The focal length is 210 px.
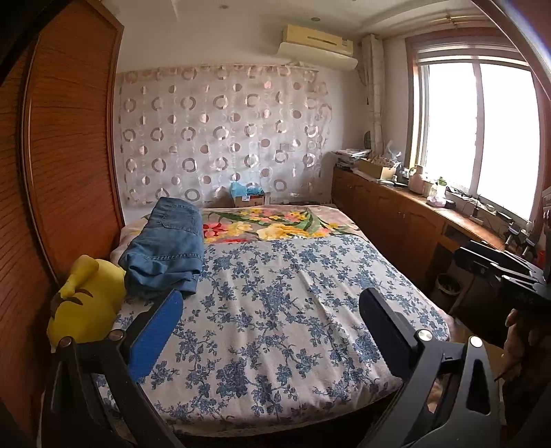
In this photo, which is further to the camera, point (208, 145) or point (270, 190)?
point (270, 190)

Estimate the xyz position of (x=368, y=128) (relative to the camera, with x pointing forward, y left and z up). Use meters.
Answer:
(2.082, -1.130, 1.204)

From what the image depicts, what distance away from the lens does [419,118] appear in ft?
4.707

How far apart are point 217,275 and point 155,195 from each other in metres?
1.838

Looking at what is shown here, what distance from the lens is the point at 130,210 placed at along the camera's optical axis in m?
1.896

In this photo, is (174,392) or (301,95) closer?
(174,392)

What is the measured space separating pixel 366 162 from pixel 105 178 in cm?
207.0

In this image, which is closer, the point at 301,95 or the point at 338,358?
the point at 338,358

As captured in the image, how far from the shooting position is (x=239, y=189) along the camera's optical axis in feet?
6.585

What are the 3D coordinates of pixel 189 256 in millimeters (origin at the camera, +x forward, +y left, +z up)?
(403, 161, -49)

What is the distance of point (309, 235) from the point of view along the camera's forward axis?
1.191 meters

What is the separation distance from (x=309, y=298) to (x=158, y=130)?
2004 millimetres

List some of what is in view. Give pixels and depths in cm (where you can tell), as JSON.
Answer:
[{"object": "yellow plush toy", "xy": [86, 303]}, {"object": "bright floral blanket", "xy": [269, 224], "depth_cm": 129.2}, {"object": "wardrobe", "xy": [69, 145]}, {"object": "blue-flowered cover", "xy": [276, 310], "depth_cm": 37.9}]

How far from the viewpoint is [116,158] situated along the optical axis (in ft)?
5.373

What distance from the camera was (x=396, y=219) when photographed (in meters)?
1.479

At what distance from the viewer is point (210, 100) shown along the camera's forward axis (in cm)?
165.9

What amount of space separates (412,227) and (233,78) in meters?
2.000

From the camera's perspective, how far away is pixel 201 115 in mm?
1703
